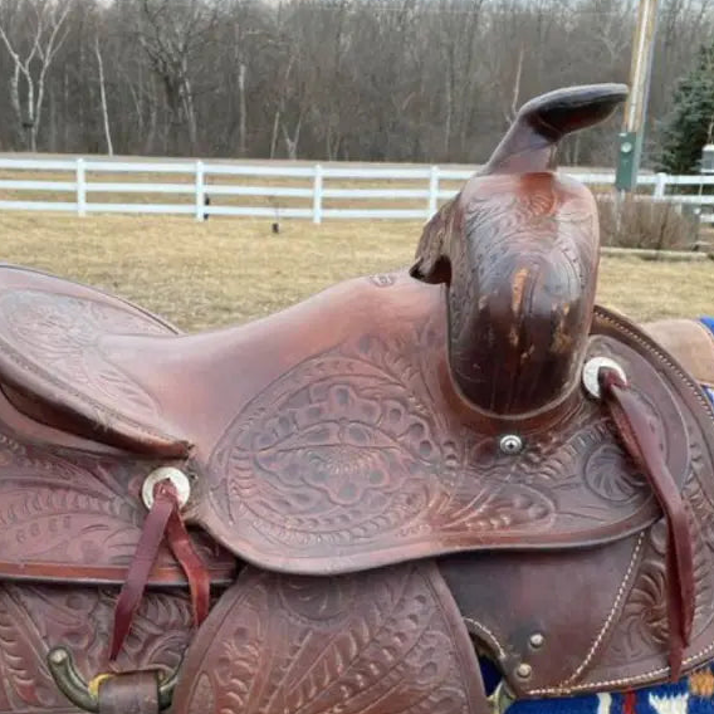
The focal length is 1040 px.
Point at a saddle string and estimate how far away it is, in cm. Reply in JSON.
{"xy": [669, 503], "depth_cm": 64.3}
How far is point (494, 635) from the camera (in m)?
0.647
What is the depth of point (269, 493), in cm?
65.8
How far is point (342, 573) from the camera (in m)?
0.625
